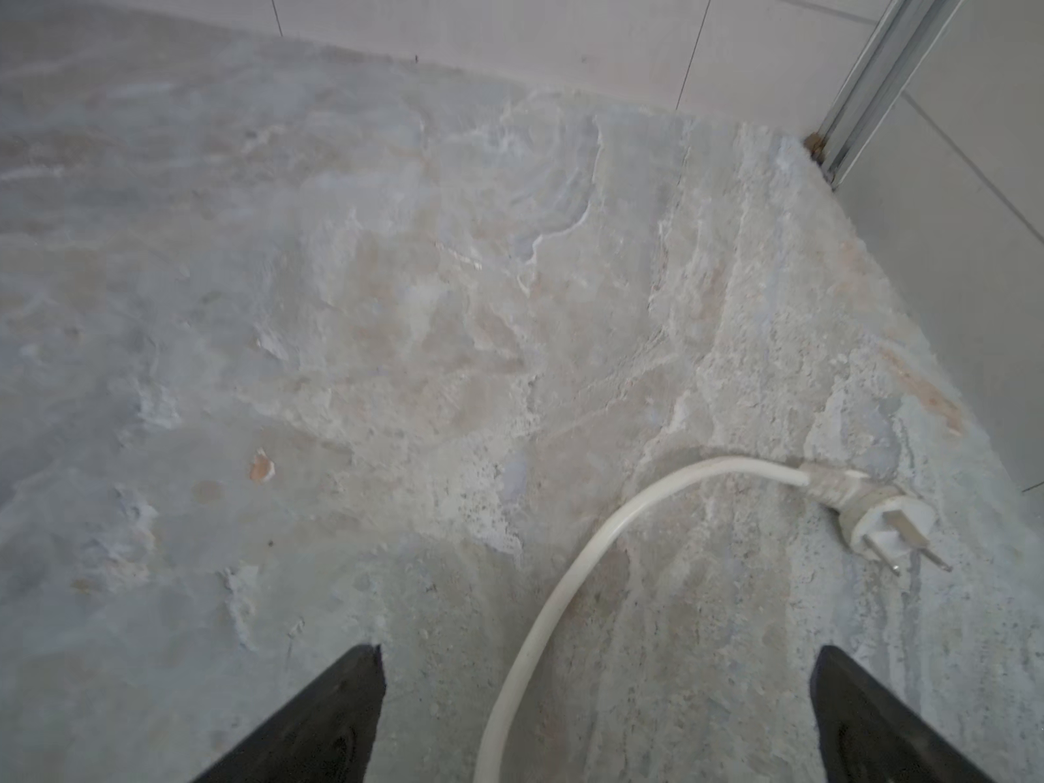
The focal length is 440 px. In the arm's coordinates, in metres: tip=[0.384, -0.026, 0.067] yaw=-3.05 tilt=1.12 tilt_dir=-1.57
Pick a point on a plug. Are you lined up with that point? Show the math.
Plug: pixel (876, 526)
Where the gripper would land if lowered vertically: (548, 703)
Gap right in the image ≈ 0.123 m
Gap up in the image ≈ 0.054 m
Image right, in the arm's axes = (cos(yaw), sin(yaw)) = (cos(-3.05), sin(-3.05)) = (-0.996, -0.091)
Image up, in the arm's axes = (-sin(yaw), cos(yaw)) = (0.091, -0.996)
Move = gap right · image right + gap up · image up = 0.123 · (-0.996, -0.091) + 0.054 · (0.091, -0.996) = (-0.118, -0.065) m
Target = tip + move = (0.384, -0.026) + (-0.118, -0.065) = (0.266, -0.091) m
Length of the move = √((-0.118)² + (-0.065)²) = 0.135 m
Lined up (within 0.02 m)? 0.135 ≥ 0.02, so no
